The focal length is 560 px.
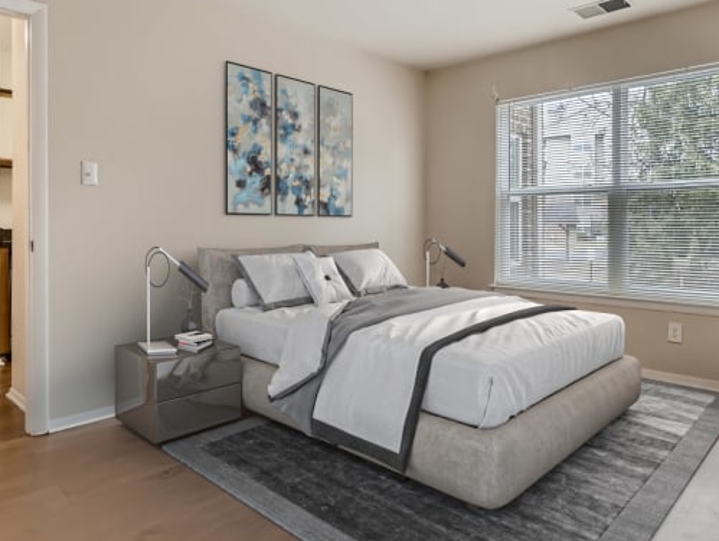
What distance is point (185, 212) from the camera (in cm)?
355

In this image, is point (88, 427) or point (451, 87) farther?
point (451, 87)

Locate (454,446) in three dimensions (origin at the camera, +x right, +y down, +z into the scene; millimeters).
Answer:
(356, 652, 2159)

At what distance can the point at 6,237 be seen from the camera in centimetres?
459

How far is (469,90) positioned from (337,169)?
1.52 m

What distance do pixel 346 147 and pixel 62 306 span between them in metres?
2.43

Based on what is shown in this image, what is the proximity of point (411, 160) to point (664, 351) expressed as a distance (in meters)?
2.61

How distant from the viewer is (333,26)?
410 centimetres

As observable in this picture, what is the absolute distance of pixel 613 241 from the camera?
4.20m

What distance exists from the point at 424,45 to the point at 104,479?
12.5 feet

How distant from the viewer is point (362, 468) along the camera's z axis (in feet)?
8.45

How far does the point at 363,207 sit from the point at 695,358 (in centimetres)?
267

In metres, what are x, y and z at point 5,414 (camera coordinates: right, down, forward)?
(-2.06, 0.83, 3.31)

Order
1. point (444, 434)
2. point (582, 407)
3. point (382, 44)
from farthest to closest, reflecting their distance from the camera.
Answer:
point (382, 44), point (582, 407), point (444, 434)

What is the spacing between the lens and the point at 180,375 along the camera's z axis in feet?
9.47

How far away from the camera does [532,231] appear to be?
15.3 feet

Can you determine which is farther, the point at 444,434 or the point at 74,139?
the point at 74,139

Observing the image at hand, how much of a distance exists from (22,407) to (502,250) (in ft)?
12.2

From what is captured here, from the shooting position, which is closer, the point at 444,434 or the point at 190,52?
the point at 444,434

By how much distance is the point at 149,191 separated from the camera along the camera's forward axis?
11.0 ft

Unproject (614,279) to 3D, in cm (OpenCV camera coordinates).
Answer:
(191, 5, 422)

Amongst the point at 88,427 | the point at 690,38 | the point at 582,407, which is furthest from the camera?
the point at 690,38

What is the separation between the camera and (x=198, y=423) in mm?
2980
